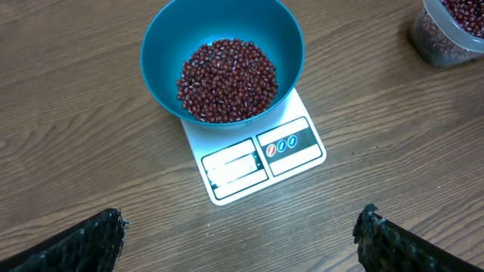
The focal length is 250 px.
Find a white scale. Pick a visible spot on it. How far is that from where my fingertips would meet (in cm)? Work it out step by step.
Where the fingertips would meet: pixel (240, 223), depth ≈ 9.5 cm
White scale: pixel (249, 156), depth ≈ 30.1 cm
Ahead = object depth − fingertip depth = 30.1 − 9.5 = 20.6 cm
Right of the fingertips ≈ 0.9 cm
Down from the fingertips ≈ -1.0 cm
Total distance = √(ahead² + right² + down²) = √(20.6² + 0.9² + (-1.0)²) = 20.6 cm
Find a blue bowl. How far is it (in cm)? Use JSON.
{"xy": [192, 23], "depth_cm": 29.6}
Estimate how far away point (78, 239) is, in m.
0.071
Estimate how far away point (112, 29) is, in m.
0.388
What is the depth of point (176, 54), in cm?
30.2
